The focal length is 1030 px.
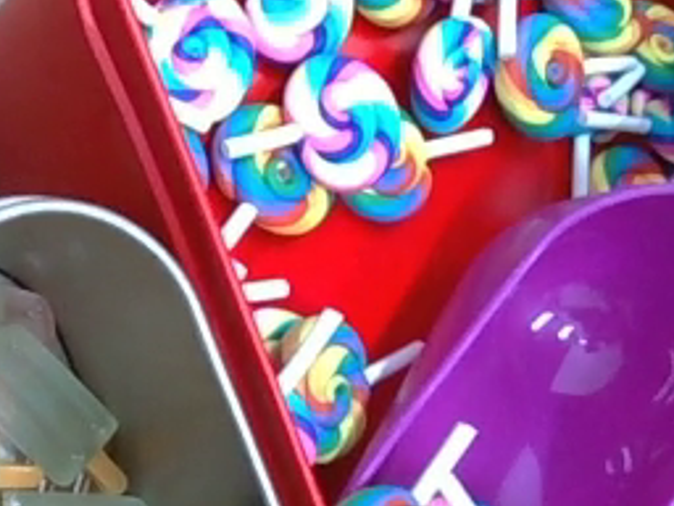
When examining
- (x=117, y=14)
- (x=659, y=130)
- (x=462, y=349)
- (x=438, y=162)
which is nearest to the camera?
(x=117, y=14)

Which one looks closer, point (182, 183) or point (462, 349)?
point (182, 183)

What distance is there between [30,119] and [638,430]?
133mm

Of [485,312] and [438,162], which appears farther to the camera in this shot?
[438,162]

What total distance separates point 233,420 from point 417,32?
11.9 centimetres

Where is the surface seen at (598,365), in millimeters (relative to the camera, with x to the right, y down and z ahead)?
(51, 23, 211)

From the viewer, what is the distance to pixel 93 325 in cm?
15.8

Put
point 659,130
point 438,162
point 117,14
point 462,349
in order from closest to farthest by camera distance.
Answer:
point 117,14 → point 462,349 → point 438,162 → point 659,130

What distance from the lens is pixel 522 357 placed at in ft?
0.671

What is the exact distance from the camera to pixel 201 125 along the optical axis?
192mm

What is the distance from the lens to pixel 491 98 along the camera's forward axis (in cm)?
24.0

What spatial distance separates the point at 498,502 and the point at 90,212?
0.109m

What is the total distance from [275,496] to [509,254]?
7.8cm

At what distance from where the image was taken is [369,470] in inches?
7.37

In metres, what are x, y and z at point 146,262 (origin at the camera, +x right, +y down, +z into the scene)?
(-0.026, 0.001, 0.137)

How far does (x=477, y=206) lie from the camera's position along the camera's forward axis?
0.775 feet

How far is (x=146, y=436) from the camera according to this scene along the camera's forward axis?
0.522 ft

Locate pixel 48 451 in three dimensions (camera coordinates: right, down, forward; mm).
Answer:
(-47, 32, 160)

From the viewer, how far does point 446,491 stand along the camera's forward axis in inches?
7.59

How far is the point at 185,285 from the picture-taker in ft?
0.443

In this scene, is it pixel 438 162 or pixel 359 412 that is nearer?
pixel 359 412

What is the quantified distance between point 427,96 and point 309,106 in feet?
0.095

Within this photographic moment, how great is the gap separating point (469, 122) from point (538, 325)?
0.174 feet
